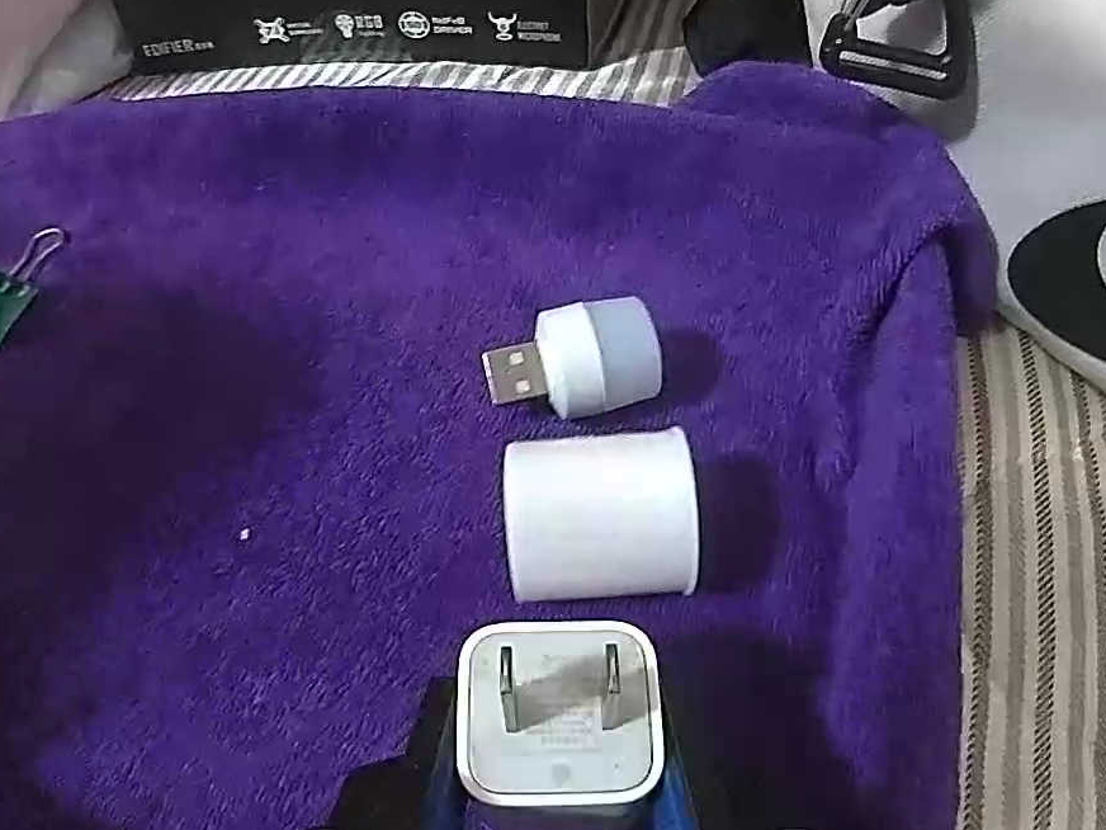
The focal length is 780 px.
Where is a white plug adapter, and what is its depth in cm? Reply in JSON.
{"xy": [558, 707], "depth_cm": 9.9}
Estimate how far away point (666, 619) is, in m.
0.14
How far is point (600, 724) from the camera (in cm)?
9.8
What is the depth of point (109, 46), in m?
0.27
